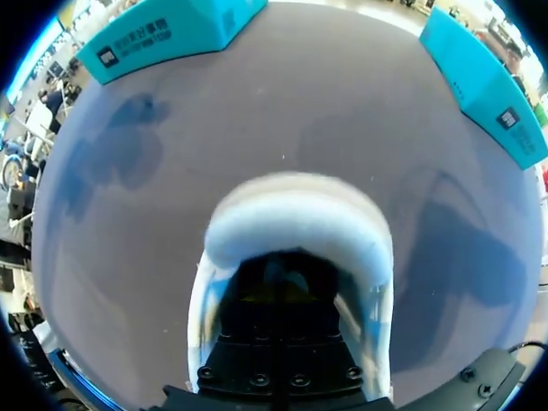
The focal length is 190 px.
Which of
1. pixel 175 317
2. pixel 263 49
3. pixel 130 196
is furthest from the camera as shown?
pixel 263 49

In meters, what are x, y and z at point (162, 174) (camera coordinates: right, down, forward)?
(-0.112, -0.032, 0.166)

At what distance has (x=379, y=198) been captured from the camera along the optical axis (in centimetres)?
14.8

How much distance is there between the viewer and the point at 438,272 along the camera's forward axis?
127 millimetres

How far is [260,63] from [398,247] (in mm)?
261

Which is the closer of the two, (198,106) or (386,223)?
(386,223)

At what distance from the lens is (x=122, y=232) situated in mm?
155

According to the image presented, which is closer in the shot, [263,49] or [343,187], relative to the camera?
[343,187]

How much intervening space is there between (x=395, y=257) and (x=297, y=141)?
5.32 inches

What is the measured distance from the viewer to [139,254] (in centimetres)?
14.9

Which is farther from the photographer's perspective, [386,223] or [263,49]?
[263,49]

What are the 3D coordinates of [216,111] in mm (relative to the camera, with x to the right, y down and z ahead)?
(-61, -100, 178)

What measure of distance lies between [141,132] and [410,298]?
1.140 feet

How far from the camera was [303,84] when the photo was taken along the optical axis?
0.593ft

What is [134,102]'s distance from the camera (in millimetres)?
201

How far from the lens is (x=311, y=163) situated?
15.8 centimetres

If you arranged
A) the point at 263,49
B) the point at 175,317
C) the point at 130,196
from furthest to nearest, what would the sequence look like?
the point at 263,49 → the point at 130,196 → the point at 175,317

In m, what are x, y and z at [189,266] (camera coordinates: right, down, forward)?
(-0.072, 0.051, 0.145)

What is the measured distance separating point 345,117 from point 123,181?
0.839 feet

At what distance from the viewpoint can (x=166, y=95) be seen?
7.65 inches

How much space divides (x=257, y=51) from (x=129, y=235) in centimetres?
28.1

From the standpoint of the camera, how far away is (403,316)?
0.399 ft

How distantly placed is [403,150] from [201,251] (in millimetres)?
216
